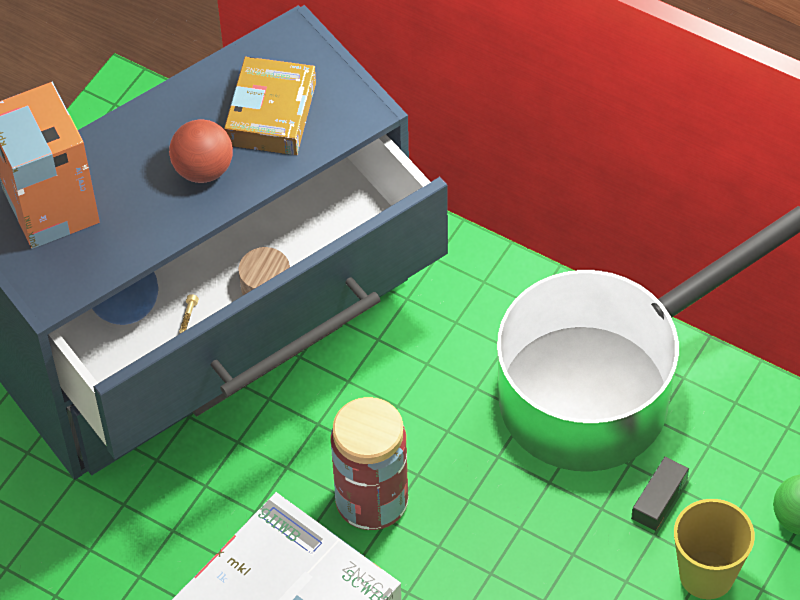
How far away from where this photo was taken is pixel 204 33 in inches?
138.97

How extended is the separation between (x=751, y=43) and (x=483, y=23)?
0.318 meters

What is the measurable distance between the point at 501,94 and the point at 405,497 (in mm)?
564

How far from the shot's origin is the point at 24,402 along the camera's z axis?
240.1cm

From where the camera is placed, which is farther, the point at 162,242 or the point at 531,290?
the point at 531,290

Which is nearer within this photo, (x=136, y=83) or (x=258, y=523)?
(x=258, y=523)

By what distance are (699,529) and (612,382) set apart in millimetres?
198

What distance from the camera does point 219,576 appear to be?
2.264m

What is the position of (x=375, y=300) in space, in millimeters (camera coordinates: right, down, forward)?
(-22, 0, 2268)

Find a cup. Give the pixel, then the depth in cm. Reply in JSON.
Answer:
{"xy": [711, 546], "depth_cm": 232.6}

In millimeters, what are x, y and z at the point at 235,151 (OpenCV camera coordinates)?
(-150, -135, 2285)

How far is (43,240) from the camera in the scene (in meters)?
2.226

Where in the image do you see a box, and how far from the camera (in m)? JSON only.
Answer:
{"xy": [660, 493], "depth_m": 2.346}

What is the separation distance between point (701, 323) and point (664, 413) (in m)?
0.480

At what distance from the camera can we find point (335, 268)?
2254mm

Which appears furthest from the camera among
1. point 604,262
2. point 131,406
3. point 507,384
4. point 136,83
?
point 604,262

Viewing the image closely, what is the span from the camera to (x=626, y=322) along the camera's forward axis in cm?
244.4

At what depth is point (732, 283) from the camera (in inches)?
108.37

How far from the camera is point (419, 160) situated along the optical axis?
290.8cm
